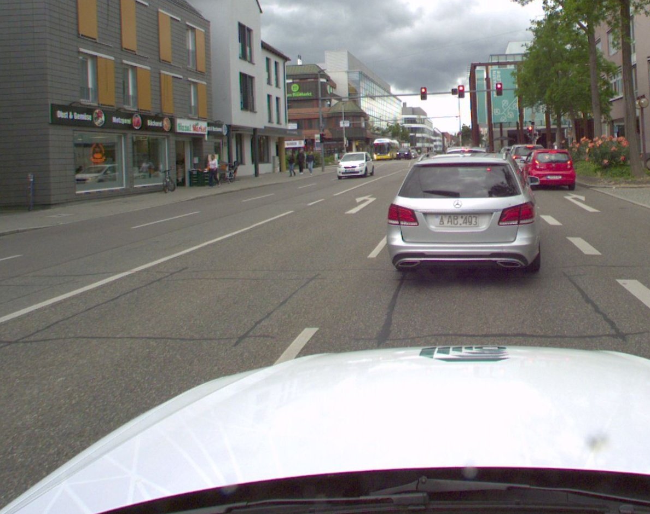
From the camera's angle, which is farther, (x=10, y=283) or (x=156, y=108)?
(x=156, y=108)

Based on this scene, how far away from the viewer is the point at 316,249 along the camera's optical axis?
8645 millimetres

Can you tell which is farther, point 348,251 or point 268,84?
point 268,84

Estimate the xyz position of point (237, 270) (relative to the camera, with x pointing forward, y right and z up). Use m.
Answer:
(7.43, -1.02, -0.12)

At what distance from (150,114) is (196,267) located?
63.6 ft

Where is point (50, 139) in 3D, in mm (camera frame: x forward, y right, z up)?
(19939, -8781, 4043)

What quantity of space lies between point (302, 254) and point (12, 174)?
1573 centimetres

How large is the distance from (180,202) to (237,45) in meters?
16.5

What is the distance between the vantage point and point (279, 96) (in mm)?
48193

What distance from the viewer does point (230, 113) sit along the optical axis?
33.1 meters

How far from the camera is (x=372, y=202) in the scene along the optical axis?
15.2 m

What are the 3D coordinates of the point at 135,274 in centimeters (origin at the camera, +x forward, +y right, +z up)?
(760, -223, -14)

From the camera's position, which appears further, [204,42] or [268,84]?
[268,84]

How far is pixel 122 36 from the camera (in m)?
22.8

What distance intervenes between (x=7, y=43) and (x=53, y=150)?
375cm

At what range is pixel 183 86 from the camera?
27.6 m

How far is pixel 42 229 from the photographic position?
49.2 feet

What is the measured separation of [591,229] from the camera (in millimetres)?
8934

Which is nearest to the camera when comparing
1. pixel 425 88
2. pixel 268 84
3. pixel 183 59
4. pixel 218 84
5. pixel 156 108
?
pixel 156 108

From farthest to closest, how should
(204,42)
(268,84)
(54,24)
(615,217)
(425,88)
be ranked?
(268,84)
(425,88)
(204,42)
(54,24)
(615,217)

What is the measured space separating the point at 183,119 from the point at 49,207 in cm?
923

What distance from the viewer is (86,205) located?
835 inches

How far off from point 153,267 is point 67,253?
2.71 meters
